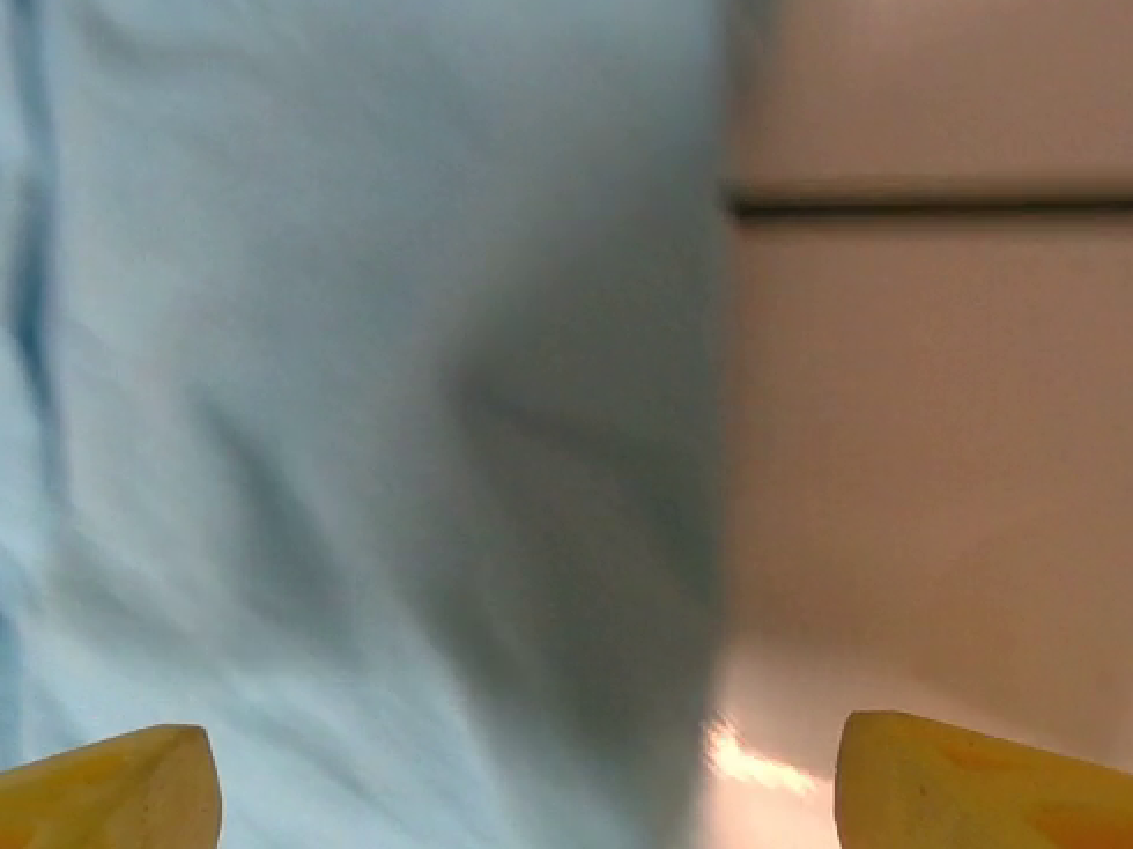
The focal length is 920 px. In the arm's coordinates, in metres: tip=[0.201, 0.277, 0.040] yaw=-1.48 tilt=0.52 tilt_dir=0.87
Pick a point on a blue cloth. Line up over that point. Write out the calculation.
Blue cloth: pixel (243, 237)
Spot straight below the gripper: (603, 675)
Gap right in the picture ≈ -0.051 m
Gap up in the picture ≈ 0.059 m
Picture right, in the arm's axes = (cos(yaw), sin(yaw)) = (cos(-1.48), sin(-1.48)) = (0.091, -0.996)
Picture up, in the arm's axes = (-sin(yaw), cos(yaw)) = (0.996, 0.091)
Move = gap right × picture right + gap up × picture up = -0.051 × (0.091, -0.996) + 0.059 × (0.996, 0.091) = (0.054, 0.056) m
Target = tip + move = (0.201, 0.277) + (0.054, 0.056) = (0.255, 0.333) m
Distance to move = √(0.054² + 0.056²) = 0.078 m
Already lined up (within 0.02 m)? 0.078 ≥ 0.02, so no
